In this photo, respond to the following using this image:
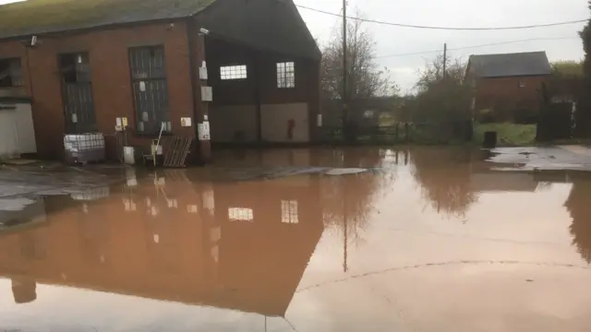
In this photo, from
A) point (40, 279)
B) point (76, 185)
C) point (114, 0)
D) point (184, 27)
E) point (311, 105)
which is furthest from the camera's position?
point (311, 105)

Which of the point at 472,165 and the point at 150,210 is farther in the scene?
the point at 472,165

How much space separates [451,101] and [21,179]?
18.2 metres

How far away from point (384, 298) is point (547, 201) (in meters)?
6.33

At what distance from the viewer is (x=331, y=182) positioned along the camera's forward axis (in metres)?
12.4

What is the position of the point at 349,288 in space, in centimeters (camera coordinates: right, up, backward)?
(65, -148, -532)

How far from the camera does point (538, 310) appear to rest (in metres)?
4.64

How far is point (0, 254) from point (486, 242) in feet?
25.1

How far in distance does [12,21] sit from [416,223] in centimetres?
2141

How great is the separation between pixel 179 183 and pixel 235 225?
5.03m

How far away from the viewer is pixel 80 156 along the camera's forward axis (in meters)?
16.8

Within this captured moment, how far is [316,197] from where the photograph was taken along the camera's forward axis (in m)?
10.4

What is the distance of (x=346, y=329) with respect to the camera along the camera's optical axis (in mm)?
4344

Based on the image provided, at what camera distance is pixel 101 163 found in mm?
17281

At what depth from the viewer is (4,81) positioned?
19.7 meters

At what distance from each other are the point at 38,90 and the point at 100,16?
165 inches

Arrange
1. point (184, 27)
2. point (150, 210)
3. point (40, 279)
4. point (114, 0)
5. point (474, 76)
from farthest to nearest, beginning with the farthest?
point (474, 76)
point (114, 0)
point (184, 27)
point (150, 210)
point (40, 279)

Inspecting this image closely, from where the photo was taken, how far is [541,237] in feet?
23.2

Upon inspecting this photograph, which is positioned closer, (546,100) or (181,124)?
(181,124)

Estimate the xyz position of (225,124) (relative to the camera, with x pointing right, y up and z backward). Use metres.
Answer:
(-4.06, 2.39, -25.66)

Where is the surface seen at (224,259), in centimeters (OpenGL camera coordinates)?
(-104, -138, -650)

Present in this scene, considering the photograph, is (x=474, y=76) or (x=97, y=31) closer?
(x=97, y=31)

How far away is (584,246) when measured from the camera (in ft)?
21.7
